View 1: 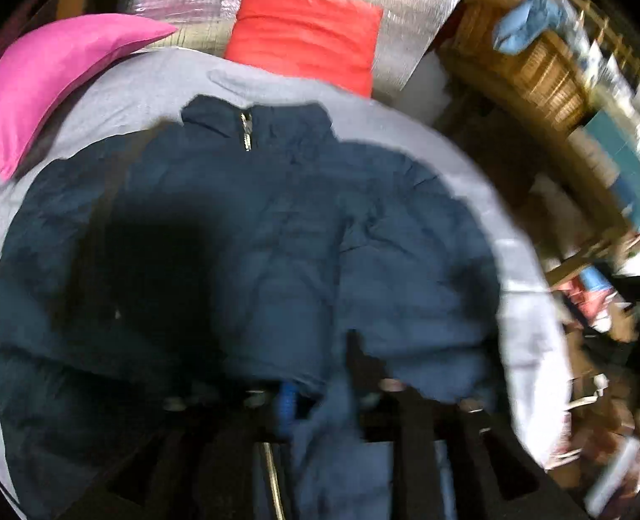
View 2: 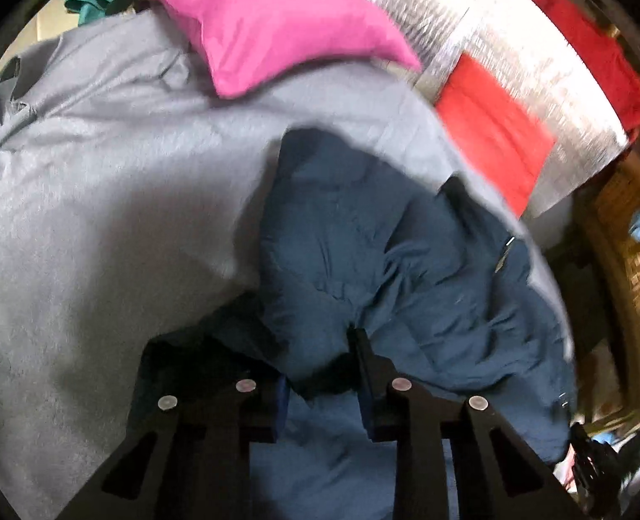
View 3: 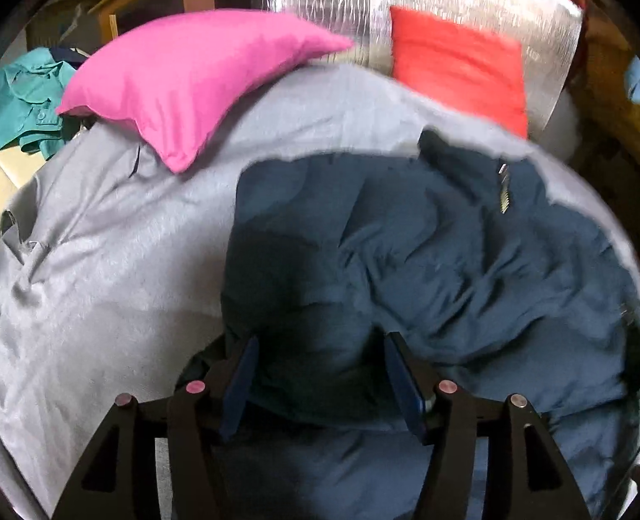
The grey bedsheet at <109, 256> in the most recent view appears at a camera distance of 18.2 cm.
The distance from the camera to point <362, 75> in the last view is 36.2 cm.
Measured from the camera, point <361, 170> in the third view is 19.5 cm away.
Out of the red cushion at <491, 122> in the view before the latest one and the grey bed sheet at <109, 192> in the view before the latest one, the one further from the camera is the red cushion.
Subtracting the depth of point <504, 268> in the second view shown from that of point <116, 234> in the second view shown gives -11.9 cm.
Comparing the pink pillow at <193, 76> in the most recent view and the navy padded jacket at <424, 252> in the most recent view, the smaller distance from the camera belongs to the navy padded jacket.
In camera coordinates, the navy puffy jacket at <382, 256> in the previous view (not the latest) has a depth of 13.2 cm.
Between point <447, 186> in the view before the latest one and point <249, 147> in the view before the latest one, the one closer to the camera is point <249, 147> in the view before the latest one.
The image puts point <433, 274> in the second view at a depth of 13.9 cm.
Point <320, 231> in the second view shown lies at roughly 12.5 cm from the camera.
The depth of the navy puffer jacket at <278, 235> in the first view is 17.6 cm.
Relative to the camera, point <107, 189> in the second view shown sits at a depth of 11.8 cm.
